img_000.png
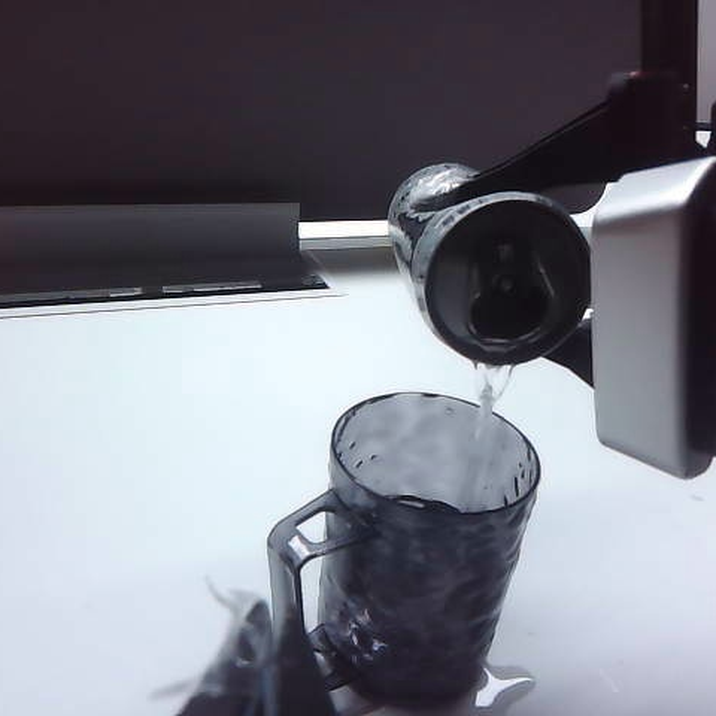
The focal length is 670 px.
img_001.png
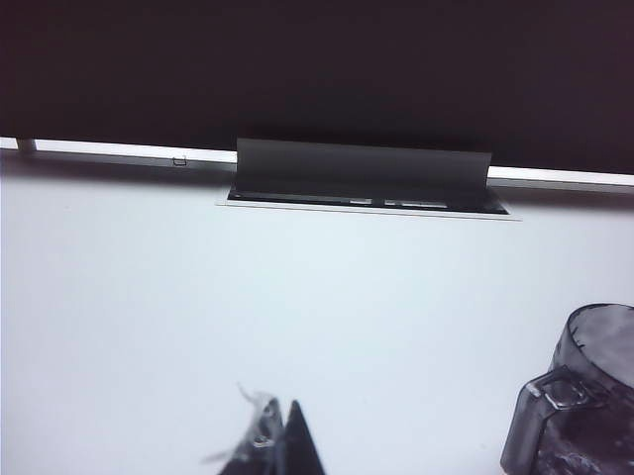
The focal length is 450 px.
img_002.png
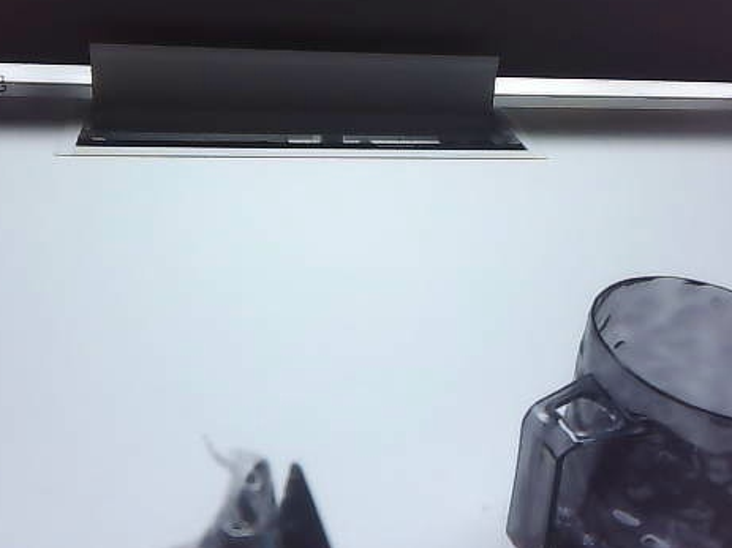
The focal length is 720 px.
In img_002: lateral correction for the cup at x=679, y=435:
Right.
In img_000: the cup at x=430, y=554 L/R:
Right.
